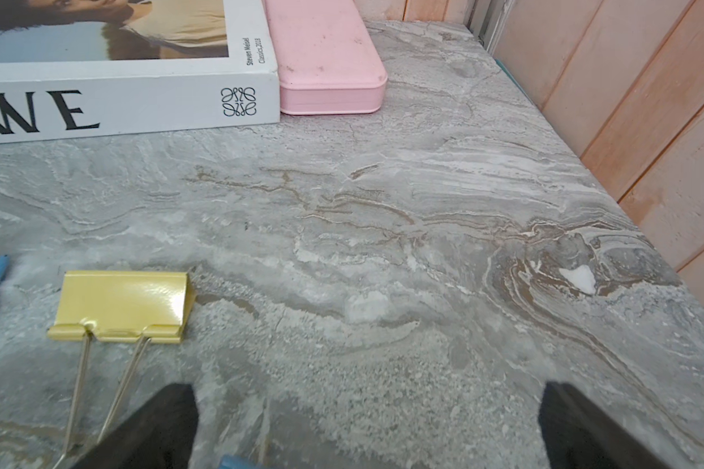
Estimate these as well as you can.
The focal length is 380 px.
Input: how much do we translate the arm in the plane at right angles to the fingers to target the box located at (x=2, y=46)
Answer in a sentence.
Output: Shift 225 mm left and 56 mm up.
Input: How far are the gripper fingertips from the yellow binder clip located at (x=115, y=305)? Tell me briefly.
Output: About 133 mm from the yellow binder clip located at (x=115, y=305).
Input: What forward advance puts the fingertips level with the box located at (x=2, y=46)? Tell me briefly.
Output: Approx. 177 mm.
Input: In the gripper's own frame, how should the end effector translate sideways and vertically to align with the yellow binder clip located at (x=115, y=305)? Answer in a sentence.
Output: To line the gripper up with the yellow binder clip located at (x=115, y=305) in its own frame, it should move 113 mm left and 30 mm down.
